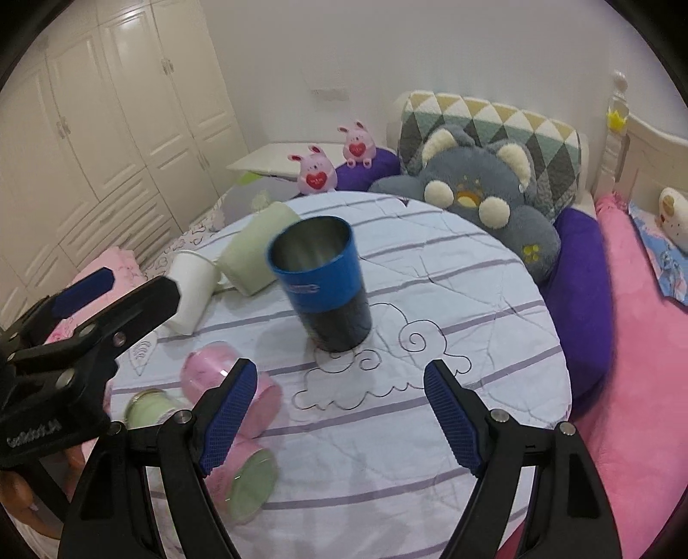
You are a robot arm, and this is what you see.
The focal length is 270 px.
Which of the spot at pixel (x=153, y=400) and the spot at pixel (x=122, y=336) is the camera farther from?

The spot at pixel (x=153, y=400)

Give the depth of the spot at pixel (x=290, y=462) relative to the camera. No need to be exact.

18cm

What's the depth to the spot at pixel (x=478, y=403)? No need to be exact.

8cm

how far is it the spot at pixel (x=127, y=383) to the spot at pixel (x=304, y=318)
No need to be exact.

27cm

I want to know how far the spot at pixel (x=169, y=237) is from the camera. No need to be exact.

162cm

How far does the camera sit from the spot at pixel (x=304, y=318)? No need to be exact.

21cm

Estimate the distance from the camera to the spot at pixel (x=127, y=383). No need to be exact.

25cm

Find the distance between the spot at pixel (x=290, y=462) and the spot at pixel (x=122, y=336). No need to be exact.

17cm

